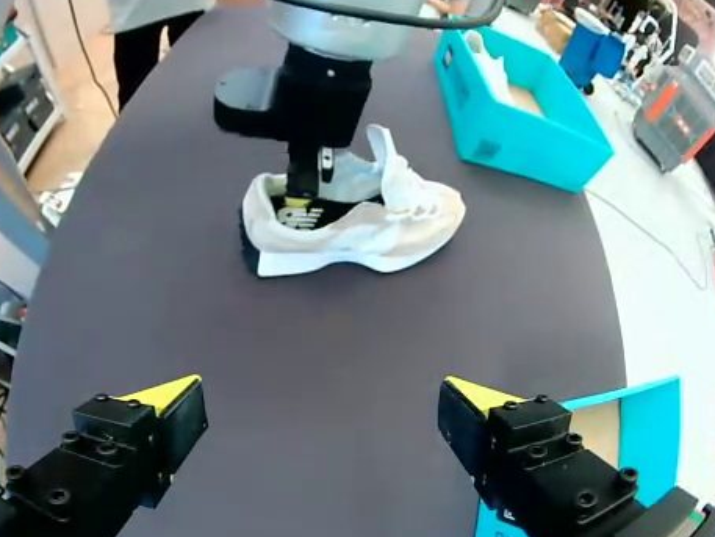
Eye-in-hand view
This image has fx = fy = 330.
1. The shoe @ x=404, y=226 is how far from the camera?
Approximately 14.9 inches.
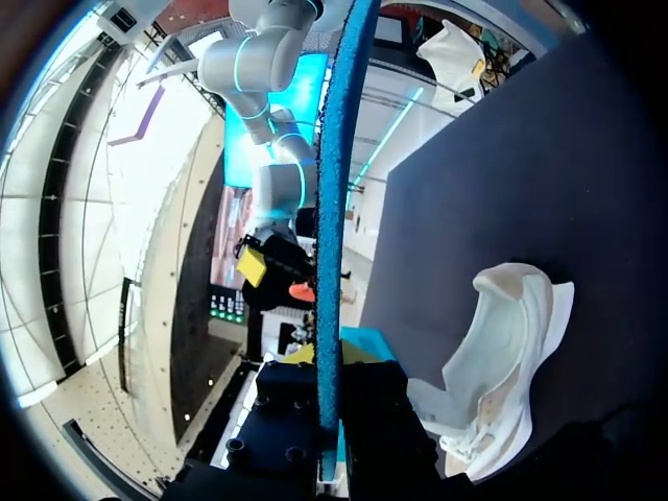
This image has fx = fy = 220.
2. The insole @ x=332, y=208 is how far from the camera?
Approximately 2.0 inches.
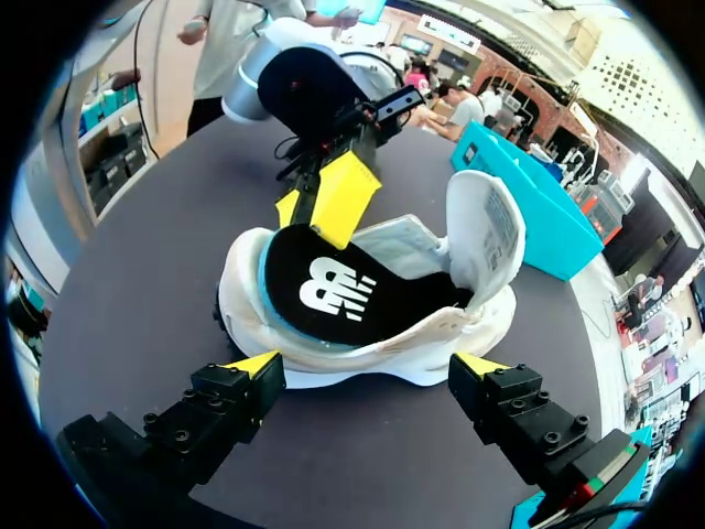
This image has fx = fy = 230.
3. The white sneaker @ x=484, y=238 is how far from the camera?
Approximately 4.9 inches.
